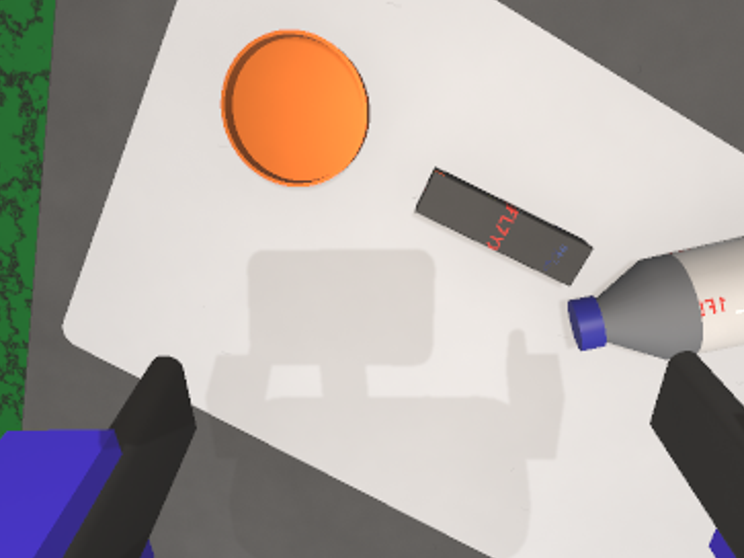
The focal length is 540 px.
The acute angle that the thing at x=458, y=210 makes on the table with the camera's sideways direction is 24°.
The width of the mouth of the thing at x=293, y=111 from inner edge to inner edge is 8 cm.
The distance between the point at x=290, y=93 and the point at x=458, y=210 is 12 cm.
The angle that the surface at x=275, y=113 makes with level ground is 0°.
